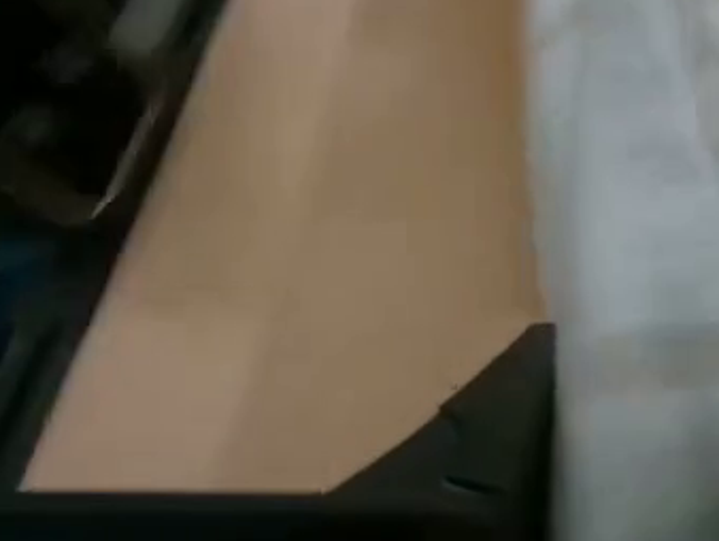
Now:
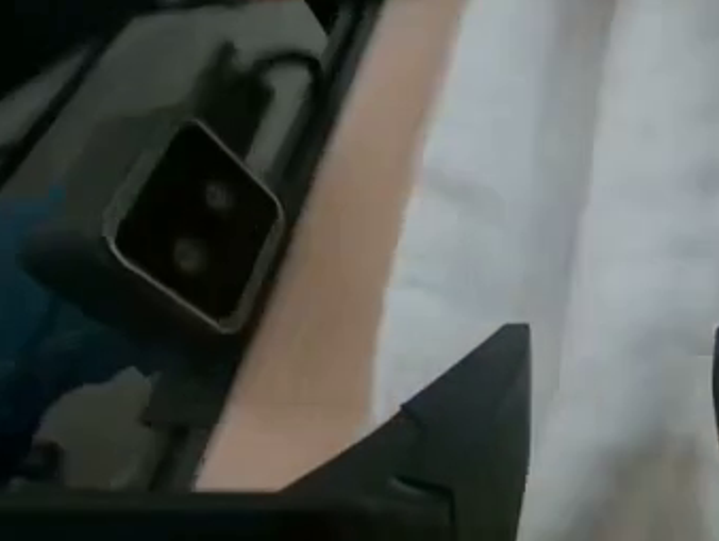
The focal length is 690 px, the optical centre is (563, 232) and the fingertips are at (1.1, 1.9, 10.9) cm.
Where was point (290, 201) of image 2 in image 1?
[179, 75]
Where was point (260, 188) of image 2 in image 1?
[116, 62]
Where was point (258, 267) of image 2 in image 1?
[135, 141]
